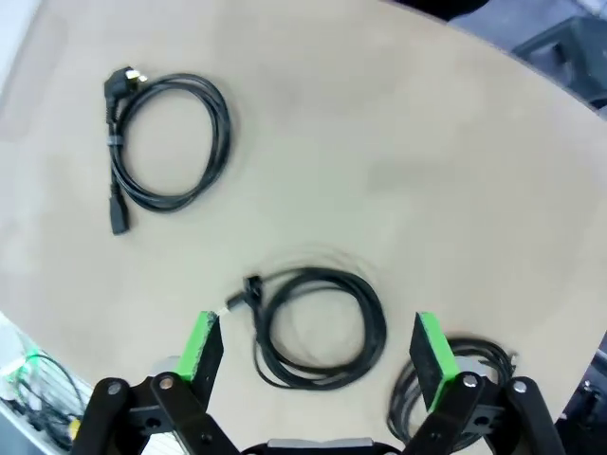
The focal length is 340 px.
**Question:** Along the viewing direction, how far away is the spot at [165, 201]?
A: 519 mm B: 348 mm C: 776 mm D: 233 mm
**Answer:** B: 348 mm

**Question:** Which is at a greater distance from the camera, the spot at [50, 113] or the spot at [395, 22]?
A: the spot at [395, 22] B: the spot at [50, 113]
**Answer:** B: the spot at [50, 113]

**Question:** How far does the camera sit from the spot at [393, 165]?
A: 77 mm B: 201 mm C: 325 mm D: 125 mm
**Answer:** C: 325 mm

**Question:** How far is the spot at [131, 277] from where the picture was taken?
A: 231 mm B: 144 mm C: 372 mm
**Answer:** C: 372 mm

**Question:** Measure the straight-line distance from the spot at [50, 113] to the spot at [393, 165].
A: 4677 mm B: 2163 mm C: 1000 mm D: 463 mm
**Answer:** D: 463 mm

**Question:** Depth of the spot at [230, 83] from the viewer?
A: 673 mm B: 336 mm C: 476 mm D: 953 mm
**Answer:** B: 336 mm

